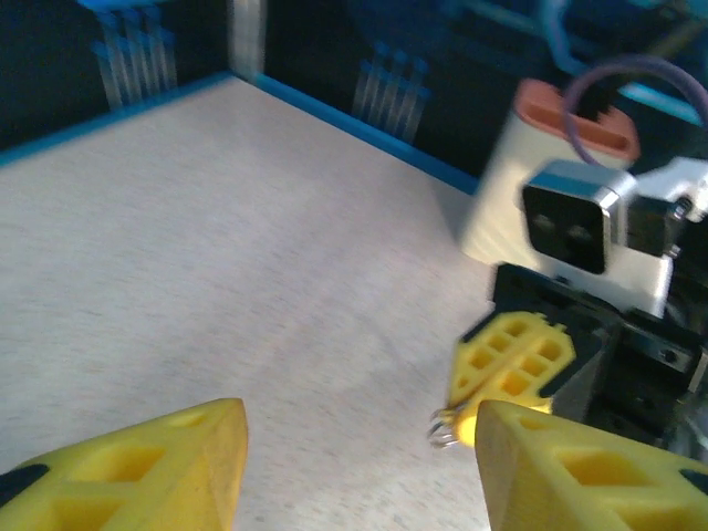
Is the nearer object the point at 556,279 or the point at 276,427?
the point at 556,279

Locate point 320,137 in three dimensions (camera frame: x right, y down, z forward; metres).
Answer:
(-0.057, -0.214, 0.723)

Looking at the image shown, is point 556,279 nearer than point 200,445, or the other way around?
point 200,445

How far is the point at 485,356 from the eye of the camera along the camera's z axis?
19.6 centimetres

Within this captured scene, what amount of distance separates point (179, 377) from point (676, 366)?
0.373 m

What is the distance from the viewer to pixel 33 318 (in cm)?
40.7

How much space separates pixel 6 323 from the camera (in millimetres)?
398

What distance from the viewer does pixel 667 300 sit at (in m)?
0.228

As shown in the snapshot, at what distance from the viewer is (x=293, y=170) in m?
0.646

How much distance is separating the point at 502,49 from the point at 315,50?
33.6cm

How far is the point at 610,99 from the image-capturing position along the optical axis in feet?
1.527

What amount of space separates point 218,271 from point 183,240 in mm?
65

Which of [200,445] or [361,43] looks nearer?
[200,445]

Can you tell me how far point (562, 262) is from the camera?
219 mm

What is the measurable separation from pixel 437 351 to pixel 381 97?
485 mm

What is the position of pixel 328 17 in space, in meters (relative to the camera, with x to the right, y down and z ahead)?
(-0.044, -0.422, 0.727)

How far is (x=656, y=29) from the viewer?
436 mm

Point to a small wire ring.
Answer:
[443, 425]
